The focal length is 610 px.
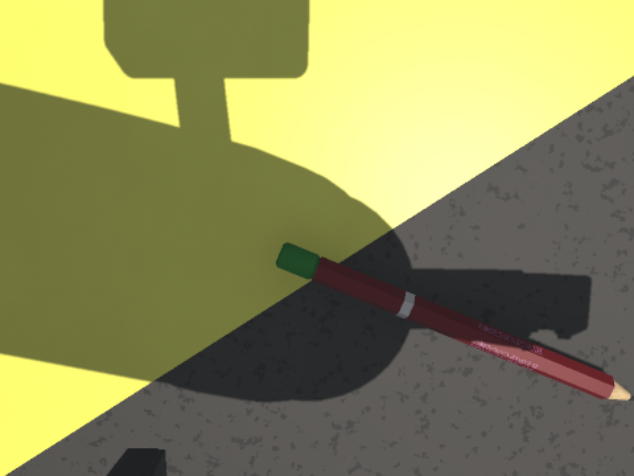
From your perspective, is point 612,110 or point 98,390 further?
point 98,390

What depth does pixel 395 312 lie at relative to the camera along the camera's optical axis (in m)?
0.196

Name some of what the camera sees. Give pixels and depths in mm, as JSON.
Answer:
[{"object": "pencil", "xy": [449, 323], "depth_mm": 195}]

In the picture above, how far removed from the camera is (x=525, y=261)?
0.653 ft

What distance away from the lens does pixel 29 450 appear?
21.9 cm

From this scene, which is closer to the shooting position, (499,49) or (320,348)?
(499,49)

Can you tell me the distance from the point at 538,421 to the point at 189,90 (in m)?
0.161

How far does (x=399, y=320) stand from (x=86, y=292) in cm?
10.5

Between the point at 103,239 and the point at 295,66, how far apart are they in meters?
0.084

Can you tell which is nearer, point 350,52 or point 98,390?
point 350,52

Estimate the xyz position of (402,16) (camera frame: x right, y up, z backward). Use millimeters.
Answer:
(26, 68, -186)

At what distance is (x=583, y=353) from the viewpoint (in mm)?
204

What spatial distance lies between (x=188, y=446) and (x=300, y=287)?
0.231ft

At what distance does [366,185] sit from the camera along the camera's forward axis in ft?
0.643

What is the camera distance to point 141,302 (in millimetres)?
207

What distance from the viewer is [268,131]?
0.638 feet

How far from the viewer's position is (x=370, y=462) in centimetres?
21.5

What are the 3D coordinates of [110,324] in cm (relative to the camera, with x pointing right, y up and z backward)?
(-7.0, -2.9, -20.9)
